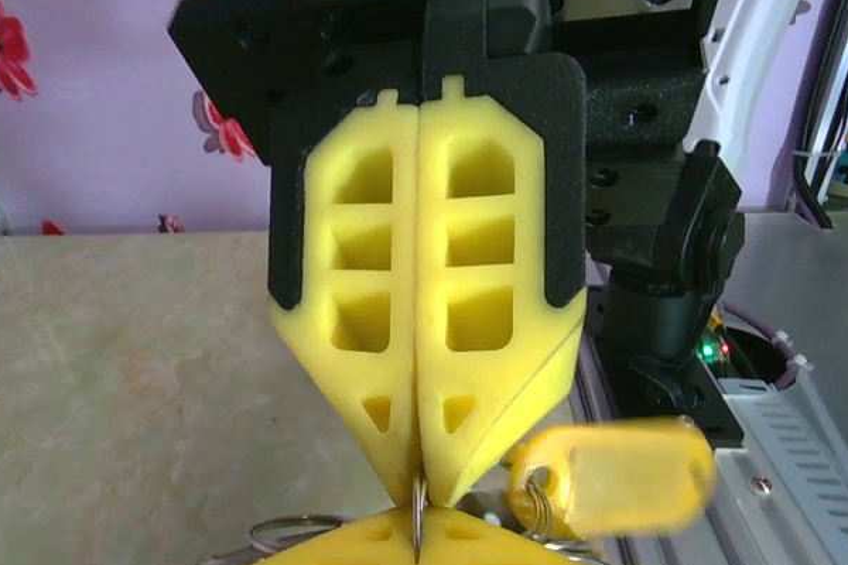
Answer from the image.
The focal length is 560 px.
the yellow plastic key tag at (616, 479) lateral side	right
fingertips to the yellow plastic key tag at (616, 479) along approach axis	1.6 cm
